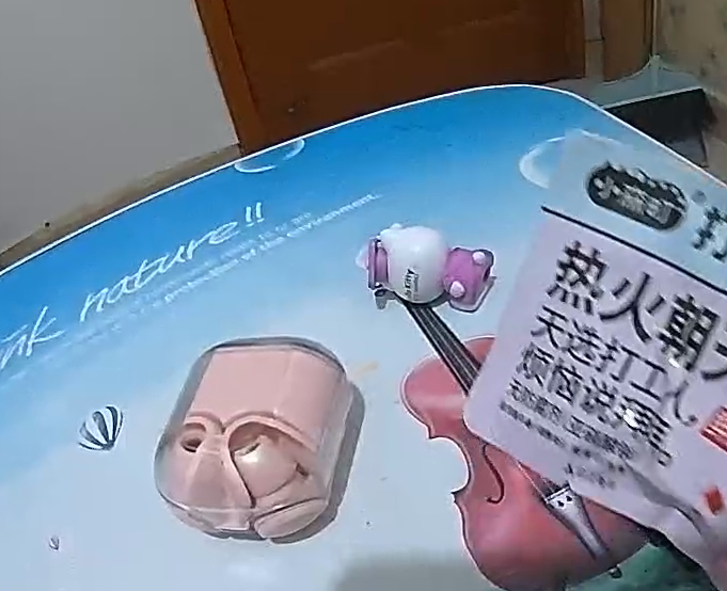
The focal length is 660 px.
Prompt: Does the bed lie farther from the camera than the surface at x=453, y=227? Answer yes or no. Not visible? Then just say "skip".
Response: skip

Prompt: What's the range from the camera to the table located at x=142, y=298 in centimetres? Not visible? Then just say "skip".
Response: 22.4 centimetres

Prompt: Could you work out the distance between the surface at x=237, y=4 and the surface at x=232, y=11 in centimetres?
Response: 1.7 centimetres

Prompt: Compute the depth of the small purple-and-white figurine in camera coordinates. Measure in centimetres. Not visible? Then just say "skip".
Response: 17.2 centimetres

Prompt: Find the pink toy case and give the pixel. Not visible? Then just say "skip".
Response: x=254, y=452

